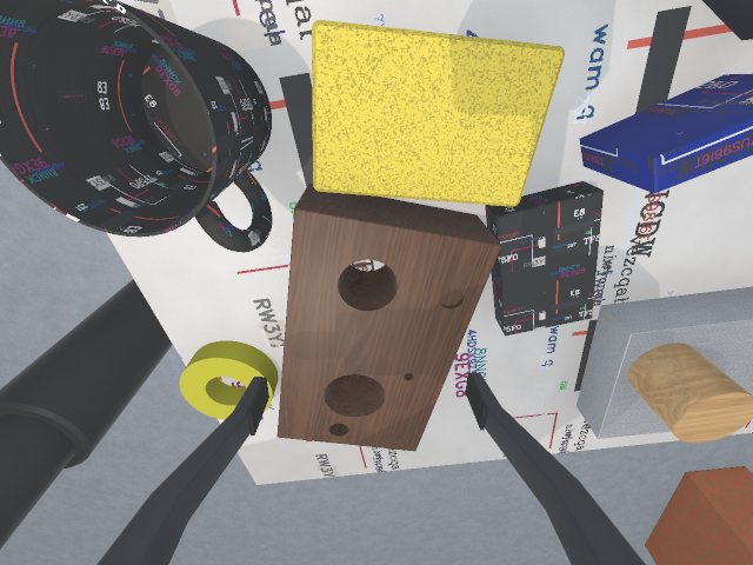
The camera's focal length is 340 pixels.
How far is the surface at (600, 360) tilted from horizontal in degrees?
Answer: 90
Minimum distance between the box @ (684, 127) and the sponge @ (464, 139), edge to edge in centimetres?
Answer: 3.5
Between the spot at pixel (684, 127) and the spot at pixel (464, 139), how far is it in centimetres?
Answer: 9.5
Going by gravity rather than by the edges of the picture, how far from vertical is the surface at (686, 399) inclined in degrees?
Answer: 0
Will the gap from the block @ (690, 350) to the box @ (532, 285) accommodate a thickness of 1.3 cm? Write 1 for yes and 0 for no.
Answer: 1
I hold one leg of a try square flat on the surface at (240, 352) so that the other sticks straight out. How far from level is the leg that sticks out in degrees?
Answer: 0
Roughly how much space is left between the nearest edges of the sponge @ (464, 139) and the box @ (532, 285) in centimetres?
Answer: 0.6
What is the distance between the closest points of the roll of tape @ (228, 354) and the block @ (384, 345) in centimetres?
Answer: 1.0
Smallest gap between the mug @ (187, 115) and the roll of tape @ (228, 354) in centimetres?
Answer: 11.6
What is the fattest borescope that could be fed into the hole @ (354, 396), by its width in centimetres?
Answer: 4.1
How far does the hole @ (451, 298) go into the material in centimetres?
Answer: 0.3
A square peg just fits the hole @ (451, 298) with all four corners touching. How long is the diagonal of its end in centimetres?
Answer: 1.4
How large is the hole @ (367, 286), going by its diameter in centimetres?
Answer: 3.2
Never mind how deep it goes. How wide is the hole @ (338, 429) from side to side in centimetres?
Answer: 1.4
